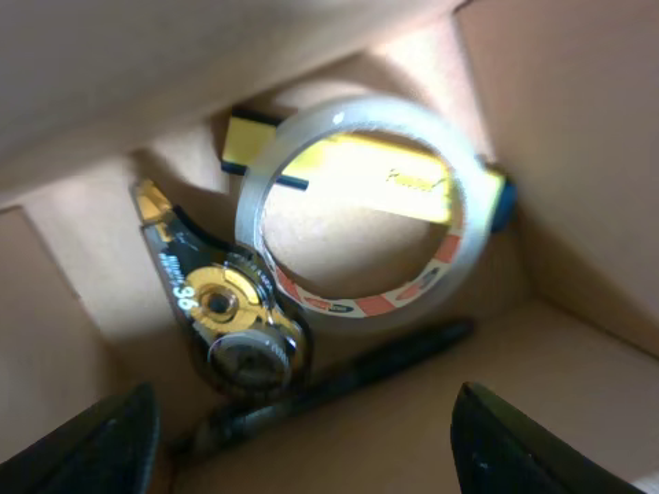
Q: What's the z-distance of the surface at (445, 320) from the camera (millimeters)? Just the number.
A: 203
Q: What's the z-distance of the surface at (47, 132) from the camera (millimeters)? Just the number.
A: 81
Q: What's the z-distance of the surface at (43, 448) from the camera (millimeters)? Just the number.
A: 62
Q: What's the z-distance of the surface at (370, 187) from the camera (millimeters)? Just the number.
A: 172
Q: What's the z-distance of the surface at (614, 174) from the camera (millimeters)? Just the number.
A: 131
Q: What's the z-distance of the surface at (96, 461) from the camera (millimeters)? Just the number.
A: 69
